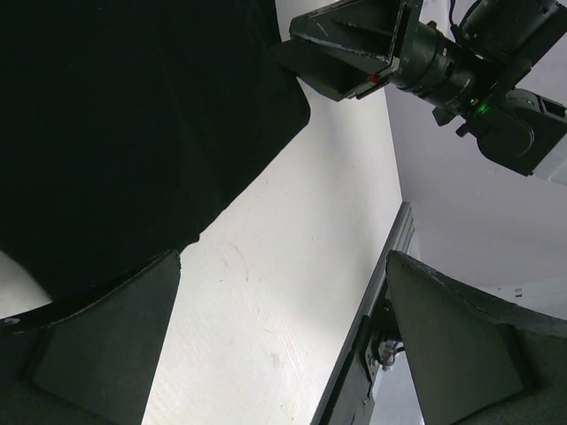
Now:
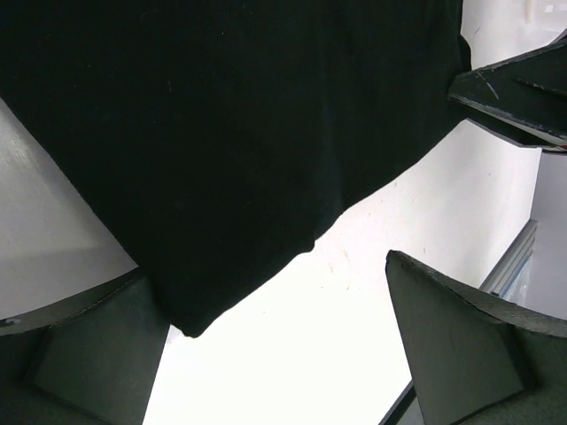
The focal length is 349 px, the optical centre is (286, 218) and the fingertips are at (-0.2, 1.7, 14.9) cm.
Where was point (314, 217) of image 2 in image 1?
[196, 212]
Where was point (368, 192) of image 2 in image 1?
[237, 188]
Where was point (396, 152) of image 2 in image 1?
[253, 151]
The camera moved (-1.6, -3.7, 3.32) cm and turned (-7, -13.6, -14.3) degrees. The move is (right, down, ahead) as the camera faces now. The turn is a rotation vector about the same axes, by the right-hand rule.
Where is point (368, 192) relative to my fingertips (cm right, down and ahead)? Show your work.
Match in image 1: (237, 188)
Lens distortion: small
Without the rotation = (237, 188) rotated by (7, 13.6, 14.3) degrees = (334, 144)
Parallax in y = 144 − 192 = -48 px
Pixels from centre = 144 − 218 = -74 px
Depth = (focal length × move down − pixels from centre × move ahead) ÷ parallax = (349 × (-3.7) − (-74) × 3.32) ÷ (-48) = (-1291.3 − (-245.68)) ÷ (-48) = -1045.62 ÷ (-48) = 21.8 cm
Right of the camera = (x − centre x) × depth ÷ focal length = (368 − 286) × 21.8 ÷ 349 = 5.1 cm
Down from the camera = (y − centre y) × depth ÷ focal length = (192 − 218) × 21.8 ÷ 349 = -1.6 cm
Offset = (right, down, depth) − fingertips = (5.1, -1.6, 21.8) − (-0.2, 1.7, 14.9) = (5.3, -3.3, 6.9) cm
Between the fingers? no
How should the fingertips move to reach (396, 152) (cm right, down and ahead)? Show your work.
Match in image 1: (253, 151)
Lens distortion: small
Without the rotation = (253, 151) rotated by (7, 13.6, 14.3) degrees = (360, 109)
Parallax in y = 109 − 152 = -43 px
Pixels from centre = 109 − 218 = -109 px
Depth = (focal length × move down − pixels from centre × move ahead) ÷ parallax = (349 × (-3.7) − (-109) × 3.32) ÷ (-43) = (-1291.3 − (-361.88)) ÷ (-43) = -929.42 ÷ (-43) = 21.6 cm
Right of the camera = (x − centre x) × depth ÷ focal length = (396 − 286) × 21.6 ÷ 349 = 6.8 cm
Down from the camera = (y − centre y) × depth ÷ focal length = (152 − 218) × 21.6 ÷ 349 = -4.1 cm
Offset = (right, down, depth) − fingertips = (6.8, -4.1, 21.6) − (-0.2, 1.7, 14.9) = (7.0, -5.8, 6.7) cm
Between the fingers? no
